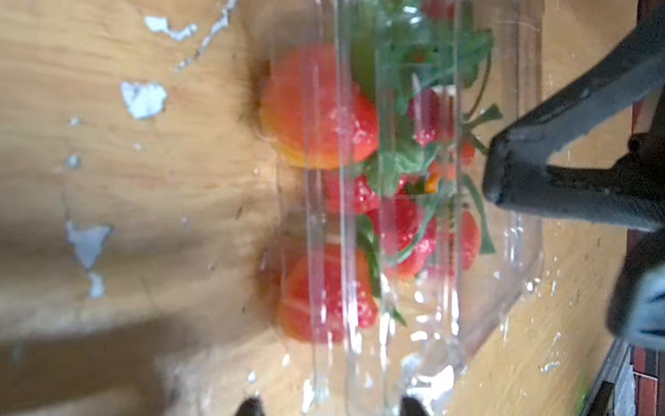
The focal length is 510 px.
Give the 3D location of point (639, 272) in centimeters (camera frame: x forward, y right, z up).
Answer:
(8.7, 5.0, -0.9)

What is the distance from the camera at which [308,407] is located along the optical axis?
0.151 meters

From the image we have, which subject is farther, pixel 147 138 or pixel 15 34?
pixel 147 138

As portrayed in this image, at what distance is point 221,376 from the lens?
0.121 meters

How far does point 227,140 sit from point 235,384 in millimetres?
54

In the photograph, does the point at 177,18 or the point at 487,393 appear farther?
the point at 487,393

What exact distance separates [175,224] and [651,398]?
31.89 inches

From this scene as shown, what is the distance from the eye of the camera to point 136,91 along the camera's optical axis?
0.296 ft

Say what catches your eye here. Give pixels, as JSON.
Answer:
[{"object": "strawberries", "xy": [322, 115]}]

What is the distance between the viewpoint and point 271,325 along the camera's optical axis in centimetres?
13.2

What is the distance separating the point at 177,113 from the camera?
9.9 cm

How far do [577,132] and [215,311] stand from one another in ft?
0.295

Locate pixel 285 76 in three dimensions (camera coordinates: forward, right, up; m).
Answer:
(0.107, -0.010, 0.027)

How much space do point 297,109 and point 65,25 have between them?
0.047 meters

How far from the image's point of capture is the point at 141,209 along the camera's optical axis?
0.096 metres

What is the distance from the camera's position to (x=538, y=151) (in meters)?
0.115

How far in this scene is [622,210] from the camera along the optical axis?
0.411 ft

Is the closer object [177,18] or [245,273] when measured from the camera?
[177,18]
